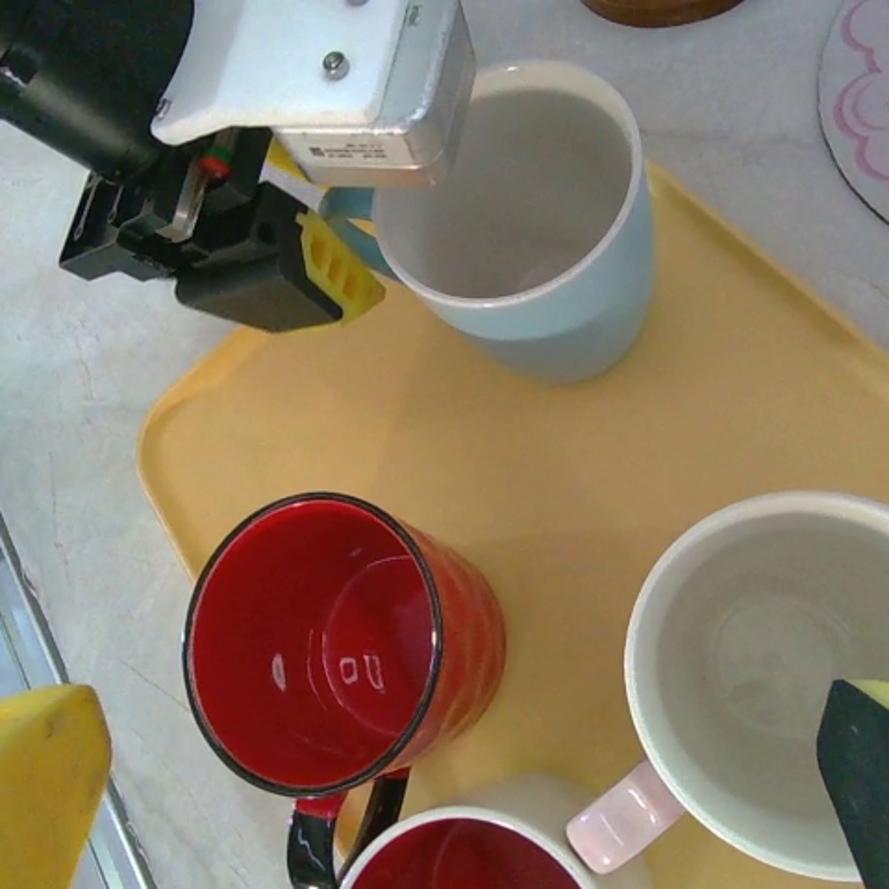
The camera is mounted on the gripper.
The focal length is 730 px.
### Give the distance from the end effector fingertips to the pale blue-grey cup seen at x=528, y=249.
22.9 centimetres.

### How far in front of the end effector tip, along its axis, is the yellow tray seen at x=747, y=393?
I'd say 18.9 centimetres.

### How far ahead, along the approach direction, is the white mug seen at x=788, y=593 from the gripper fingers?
About 13.0 centimetres along the axis.

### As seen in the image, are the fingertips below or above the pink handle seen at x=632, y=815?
The fingertips appear above the pink handle seen at x=632, y=815 in the image.

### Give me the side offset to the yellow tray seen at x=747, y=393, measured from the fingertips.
About 11.0 centimetres to the right.

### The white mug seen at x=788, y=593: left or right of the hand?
The answer is right.

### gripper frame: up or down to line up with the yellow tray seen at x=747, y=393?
The gripper should go down.

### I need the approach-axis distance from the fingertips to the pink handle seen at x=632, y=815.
About 5.1 centimetres, forward only.

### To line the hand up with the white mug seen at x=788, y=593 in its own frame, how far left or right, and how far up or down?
It's 11.1 centimetres to the right and 7.9 centimetres down in the gripper's frame.

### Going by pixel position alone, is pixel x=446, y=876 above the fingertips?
No.

